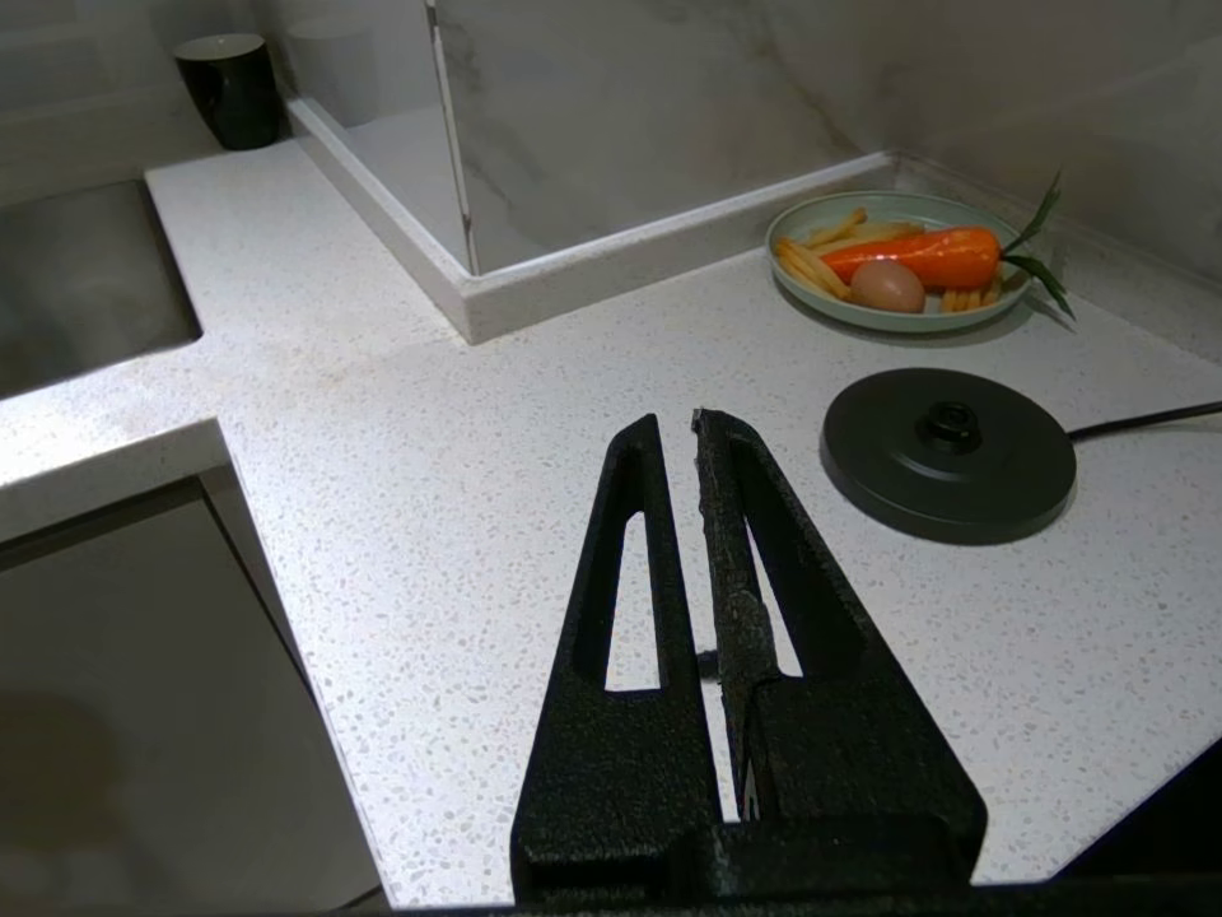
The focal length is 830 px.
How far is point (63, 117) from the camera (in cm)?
87.1
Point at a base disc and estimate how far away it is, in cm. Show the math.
Location: (945, 454)
Opposite edges: (820, 434), (1075, 479)
Span in the image = sqrt((1075 - 820)^2 + (479 - 434)^2) = 259 px
Actual span ≈ 13.6 cm
Depth = focal length * actual span / span in the image = 830 * 13.6 / 259 = 43.6 cm
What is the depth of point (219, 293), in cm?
65.2
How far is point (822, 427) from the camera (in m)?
0.479
